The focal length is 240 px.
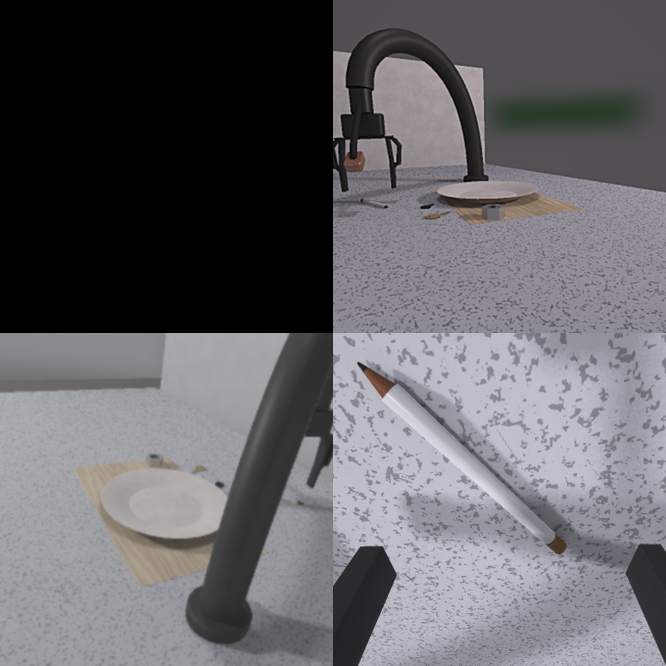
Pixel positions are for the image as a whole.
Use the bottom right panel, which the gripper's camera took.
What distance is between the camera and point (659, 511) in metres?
0.12

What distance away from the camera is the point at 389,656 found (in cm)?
28.3

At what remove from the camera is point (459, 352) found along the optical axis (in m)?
0.09

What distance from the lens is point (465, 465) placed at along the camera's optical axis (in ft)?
0.34

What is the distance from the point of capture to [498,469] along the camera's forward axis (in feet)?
0.38

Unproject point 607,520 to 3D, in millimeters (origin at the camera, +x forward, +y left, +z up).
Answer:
(130, -60, -12)

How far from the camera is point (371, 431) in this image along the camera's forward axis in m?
0.11

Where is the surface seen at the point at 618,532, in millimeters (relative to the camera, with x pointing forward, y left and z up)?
(135, -69, -19)

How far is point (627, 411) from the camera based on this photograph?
93 mm

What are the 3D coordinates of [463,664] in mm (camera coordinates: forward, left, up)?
(290, 41, -198)

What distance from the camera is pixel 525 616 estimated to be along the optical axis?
206 mm

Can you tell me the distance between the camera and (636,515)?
0.13 metres
